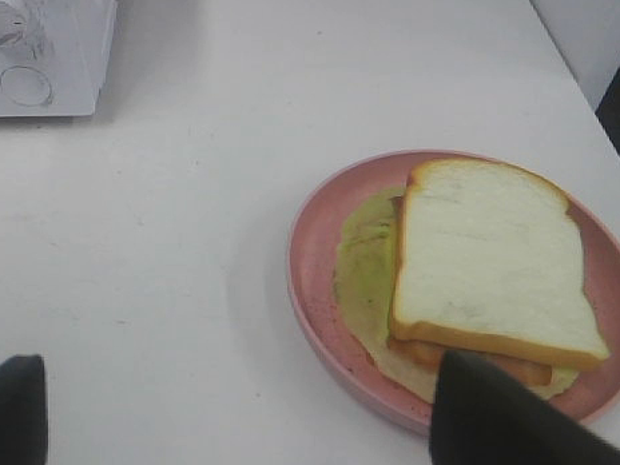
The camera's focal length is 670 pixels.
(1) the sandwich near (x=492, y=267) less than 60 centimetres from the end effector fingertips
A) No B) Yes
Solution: B) Yes
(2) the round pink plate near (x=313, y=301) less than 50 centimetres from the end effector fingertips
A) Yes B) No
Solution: A) Yes
